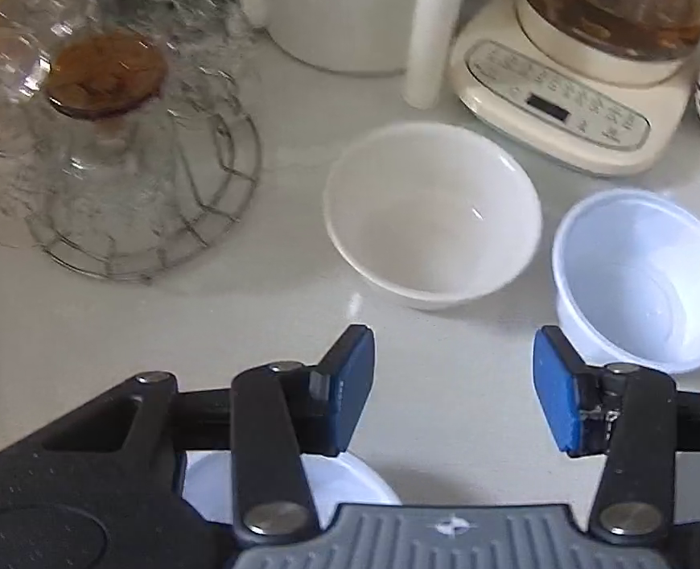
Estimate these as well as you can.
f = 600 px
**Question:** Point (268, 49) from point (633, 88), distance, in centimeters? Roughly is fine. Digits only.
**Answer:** 29

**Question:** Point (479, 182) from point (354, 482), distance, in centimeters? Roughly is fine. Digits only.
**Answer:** 20

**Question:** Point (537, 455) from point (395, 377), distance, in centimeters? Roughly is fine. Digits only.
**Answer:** 9

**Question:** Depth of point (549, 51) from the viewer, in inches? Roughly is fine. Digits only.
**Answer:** 16

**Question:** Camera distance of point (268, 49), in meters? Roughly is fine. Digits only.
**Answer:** 0.45

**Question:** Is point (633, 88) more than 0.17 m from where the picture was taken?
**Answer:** yep

